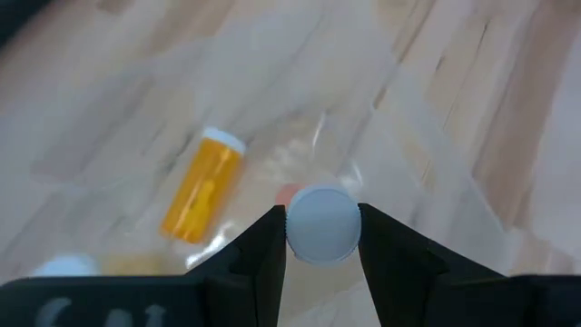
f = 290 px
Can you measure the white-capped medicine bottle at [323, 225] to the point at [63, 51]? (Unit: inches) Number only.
8.9

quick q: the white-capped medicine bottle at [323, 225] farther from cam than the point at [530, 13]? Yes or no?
No.

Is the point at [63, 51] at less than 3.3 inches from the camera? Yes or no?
No.

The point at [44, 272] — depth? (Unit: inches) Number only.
6.5

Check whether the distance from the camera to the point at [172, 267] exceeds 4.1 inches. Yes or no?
Yes.

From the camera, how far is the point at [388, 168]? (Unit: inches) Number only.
7.7

